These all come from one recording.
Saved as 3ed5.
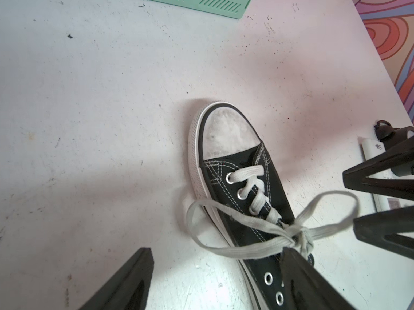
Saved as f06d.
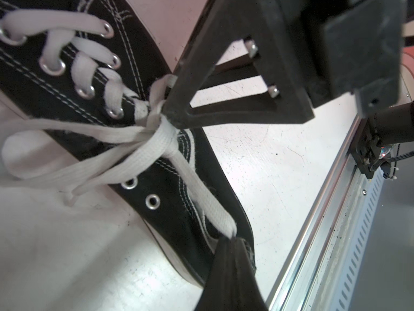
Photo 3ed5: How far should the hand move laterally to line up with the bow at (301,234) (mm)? Something like 71 millimetres right.
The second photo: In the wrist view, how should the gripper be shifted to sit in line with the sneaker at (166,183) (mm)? Needs 40 millimetres left and 16 millimetres up to point at the sneaker at (166,183).
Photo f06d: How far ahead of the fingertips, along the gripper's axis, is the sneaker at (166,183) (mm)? 29 millimetres along the approach axis.
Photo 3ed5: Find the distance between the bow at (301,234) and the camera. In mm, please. That's 148 millimetres.
